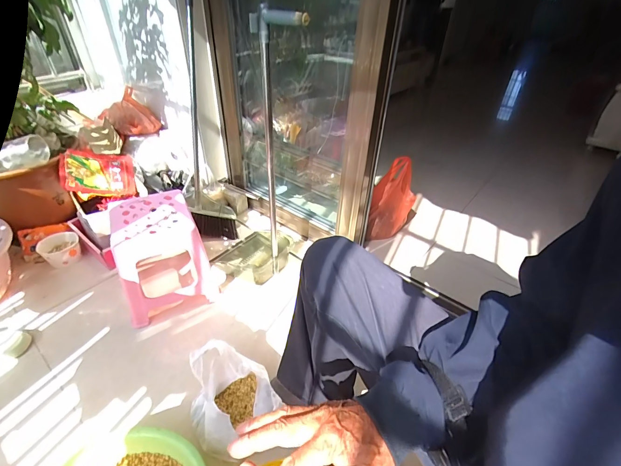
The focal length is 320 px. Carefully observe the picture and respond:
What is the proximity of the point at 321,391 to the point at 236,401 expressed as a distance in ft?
0.895

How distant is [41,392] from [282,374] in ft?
2.064

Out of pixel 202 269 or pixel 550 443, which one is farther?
pixel 202 269

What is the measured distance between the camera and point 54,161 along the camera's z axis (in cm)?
110.0

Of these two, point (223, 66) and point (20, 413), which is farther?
point (223, 66)

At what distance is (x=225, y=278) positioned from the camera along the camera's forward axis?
1132mm

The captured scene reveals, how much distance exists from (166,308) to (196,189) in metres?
0.472

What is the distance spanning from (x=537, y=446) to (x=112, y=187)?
136.8 cm

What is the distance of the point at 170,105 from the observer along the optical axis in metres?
1.311

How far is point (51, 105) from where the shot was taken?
1148 mm

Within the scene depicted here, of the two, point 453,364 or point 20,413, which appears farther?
point 20,413

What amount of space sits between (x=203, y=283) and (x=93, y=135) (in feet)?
2.656

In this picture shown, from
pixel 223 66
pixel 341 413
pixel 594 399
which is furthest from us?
pixel 223 66

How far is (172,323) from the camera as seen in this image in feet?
3.237

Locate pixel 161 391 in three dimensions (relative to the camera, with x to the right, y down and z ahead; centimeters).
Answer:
(-38.7, 41.1, 83.2)

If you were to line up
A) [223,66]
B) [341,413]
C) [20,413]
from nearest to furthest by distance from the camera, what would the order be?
[341,413] → [20,413] → [223,66]

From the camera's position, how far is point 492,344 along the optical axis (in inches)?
13.74

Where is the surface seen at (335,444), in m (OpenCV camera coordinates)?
(0.024, 0.200, 0.305)

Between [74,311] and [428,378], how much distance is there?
111.4cm

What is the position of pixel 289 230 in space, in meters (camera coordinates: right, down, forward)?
(-0.088, -0.009, 1.361)

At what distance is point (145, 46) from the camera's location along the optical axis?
1244 mm

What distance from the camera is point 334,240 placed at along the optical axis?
1.767 feet

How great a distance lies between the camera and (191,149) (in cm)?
132.1
